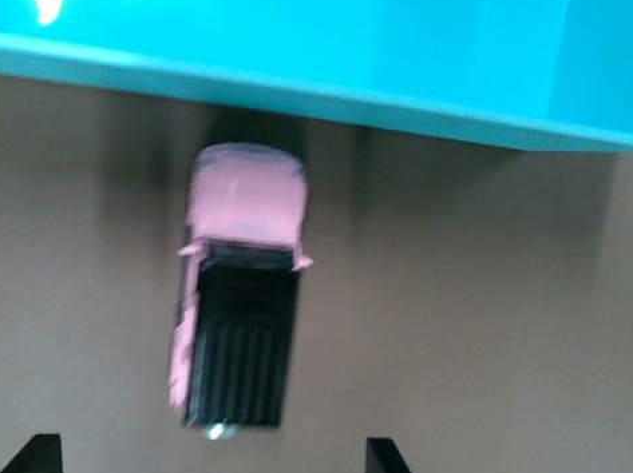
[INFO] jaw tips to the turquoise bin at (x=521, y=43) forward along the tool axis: 5.6 in
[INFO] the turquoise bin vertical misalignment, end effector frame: up 6.5 in
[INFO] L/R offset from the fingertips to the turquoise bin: right 6.4 in
